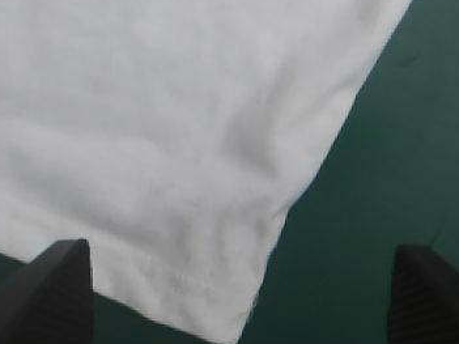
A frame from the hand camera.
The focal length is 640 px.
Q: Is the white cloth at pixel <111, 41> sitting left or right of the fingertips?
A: Easy: left.
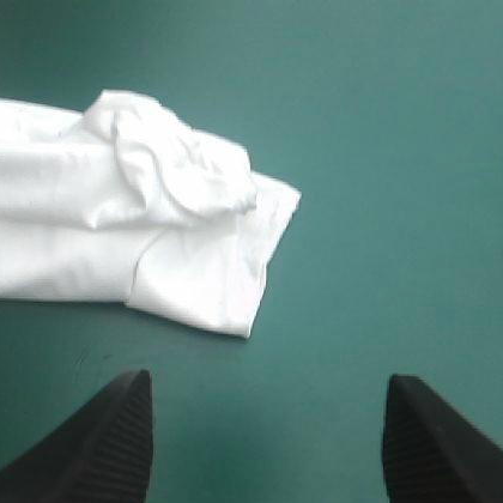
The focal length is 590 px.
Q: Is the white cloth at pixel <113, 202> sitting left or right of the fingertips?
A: Easy: left.
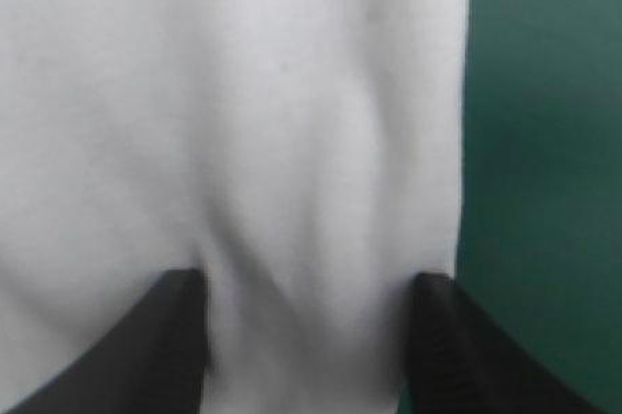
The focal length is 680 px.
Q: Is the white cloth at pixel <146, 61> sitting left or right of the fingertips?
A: Easy: left.
